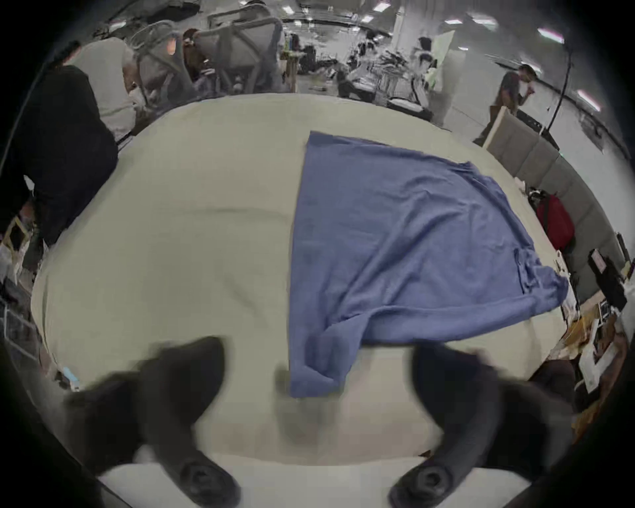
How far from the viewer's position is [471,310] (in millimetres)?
183

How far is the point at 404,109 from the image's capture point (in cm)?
202.2

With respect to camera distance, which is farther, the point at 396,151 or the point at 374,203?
the point at 396,151

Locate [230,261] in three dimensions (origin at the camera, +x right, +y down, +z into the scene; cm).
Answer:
(-9.4, 0.7, 18.7)

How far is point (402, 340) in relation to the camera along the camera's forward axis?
16.2cm

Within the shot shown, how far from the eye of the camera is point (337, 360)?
0.139 m

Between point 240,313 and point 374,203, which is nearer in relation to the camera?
point 240,313

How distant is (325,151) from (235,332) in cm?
33.9

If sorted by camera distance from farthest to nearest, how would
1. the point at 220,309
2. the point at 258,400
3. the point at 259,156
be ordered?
1. the point at 259,156
2. the point at 220,309
3. the point at 258,400

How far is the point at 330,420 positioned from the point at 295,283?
0.132 m

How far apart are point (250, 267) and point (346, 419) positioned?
17.3cm

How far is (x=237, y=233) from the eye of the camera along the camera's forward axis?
208 millimetres

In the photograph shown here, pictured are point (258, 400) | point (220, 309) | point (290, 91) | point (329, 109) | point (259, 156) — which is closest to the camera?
point (258, 400)

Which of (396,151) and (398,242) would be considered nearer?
(398,242)

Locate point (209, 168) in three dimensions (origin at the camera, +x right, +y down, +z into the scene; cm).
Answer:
(-19.6, -15.7, 28.2)

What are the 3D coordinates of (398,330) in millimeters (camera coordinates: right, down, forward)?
(79, 76, 167)

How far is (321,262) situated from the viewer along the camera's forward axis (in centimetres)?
19.7

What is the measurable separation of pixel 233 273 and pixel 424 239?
0.242 metres

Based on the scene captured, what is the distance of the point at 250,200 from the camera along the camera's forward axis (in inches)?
9.47

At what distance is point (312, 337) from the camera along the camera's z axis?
153 mm

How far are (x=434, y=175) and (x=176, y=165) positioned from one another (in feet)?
1.819

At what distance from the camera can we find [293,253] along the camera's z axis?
0.201 m
